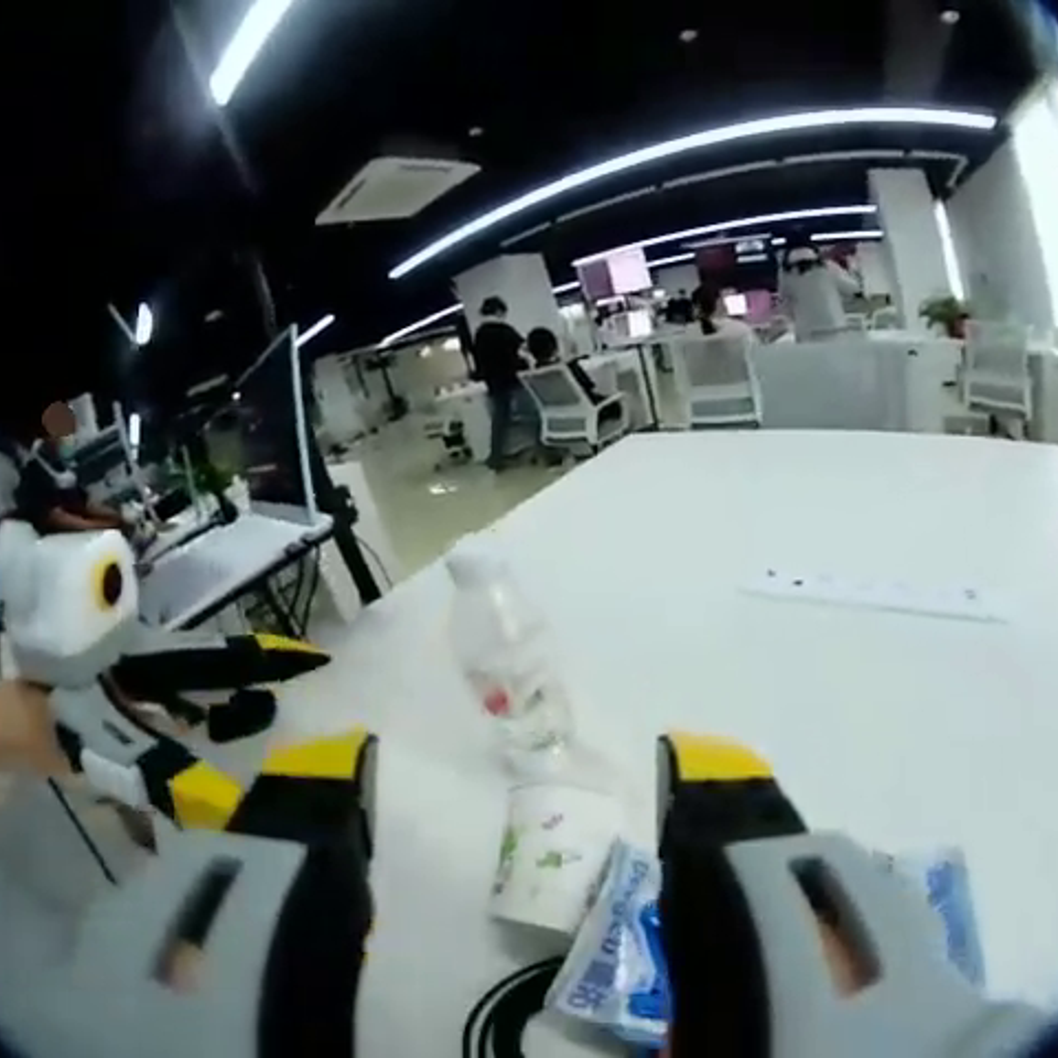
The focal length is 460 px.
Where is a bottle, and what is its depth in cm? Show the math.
Location: (503, 649)
Endpoints: (467, 678), (550, 636)
Size in pixels = √((550 − 467)² + (678 − 636)²) = 93 px
Real size ≈ 5.7 cm
Distance = focal length × real size ÷ size in pixels = 460 × 5.7 ÷ 93 = 28.2 cm
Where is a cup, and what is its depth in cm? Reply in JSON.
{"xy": [563, 827], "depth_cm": 19.6}
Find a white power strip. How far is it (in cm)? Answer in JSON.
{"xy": [880, 596], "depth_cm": 33.8}
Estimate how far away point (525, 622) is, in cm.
26.9
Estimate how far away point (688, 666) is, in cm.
36.0
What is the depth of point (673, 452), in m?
0.900
